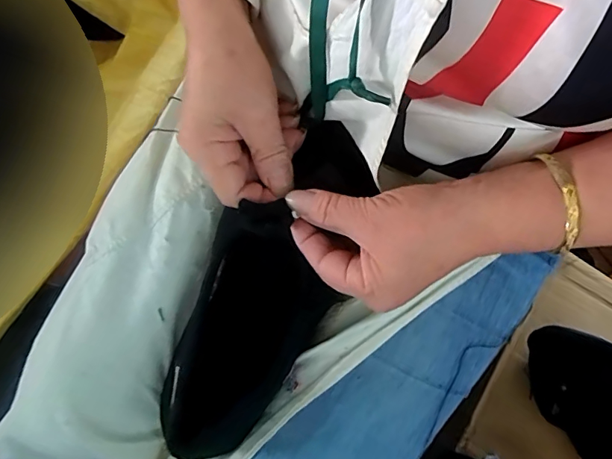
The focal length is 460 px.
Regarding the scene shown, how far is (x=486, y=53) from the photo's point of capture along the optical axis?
18.4cm

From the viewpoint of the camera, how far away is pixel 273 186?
12.09 inches

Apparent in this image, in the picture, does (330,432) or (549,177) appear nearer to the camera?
(549,177)

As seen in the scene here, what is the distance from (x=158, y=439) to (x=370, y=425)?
164mm

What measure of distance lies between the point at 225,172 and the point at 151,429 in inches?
8.08

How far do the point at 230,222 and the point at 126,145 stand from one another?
0.330m

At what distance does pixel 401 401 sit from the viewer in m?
0.322

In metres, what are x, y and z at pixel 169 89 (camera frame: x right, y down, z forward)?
(-0.180, -0.187, 0.619)

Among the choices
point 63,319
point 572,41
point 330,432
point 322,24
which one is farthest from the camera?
point 63,319

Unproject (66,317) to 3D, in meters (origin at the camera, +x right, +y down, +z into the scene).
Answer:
(-0.170, 0.062, 0.350)

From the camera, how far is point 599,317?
49.4 cm

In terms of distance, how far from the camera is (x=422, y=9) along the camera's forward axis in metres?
0.166

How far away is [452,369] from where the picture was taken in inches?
13.08

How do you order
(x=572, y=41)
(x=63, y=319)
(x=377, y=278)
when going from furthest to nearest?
(x=63, y=319), (x=377, y=278), (x=572, y=41)

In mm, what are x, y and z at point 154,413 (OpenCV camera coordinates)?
(-110, 134, 357)

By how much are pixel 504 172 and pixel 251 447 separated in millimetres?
249

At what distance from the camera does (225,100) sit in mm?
282

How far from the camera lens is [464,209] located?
0.245 meters

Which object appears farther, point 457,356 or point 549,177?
point 457,356

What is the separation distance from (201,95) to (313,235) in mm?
109

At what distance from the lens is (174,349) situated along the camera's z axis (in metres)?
0.357

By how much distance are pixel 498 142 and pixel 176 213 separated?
0.231 meters

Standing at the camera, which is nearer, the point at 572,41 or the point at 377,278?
the point at 572,41
